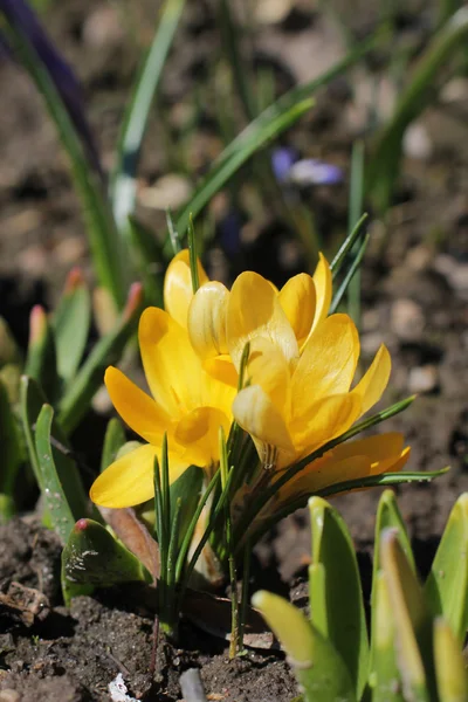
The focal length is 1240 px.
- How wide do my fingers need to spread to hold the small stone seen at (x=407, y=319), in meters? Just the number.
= 0.013
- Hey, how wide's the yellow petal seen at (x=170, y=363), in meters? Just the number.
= 0.013
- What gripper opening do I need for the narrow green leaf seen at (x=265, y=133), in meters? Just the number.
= 0.008
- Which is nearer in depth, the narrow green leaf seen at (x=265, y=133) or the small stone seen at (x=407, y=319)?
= narrow green leaf
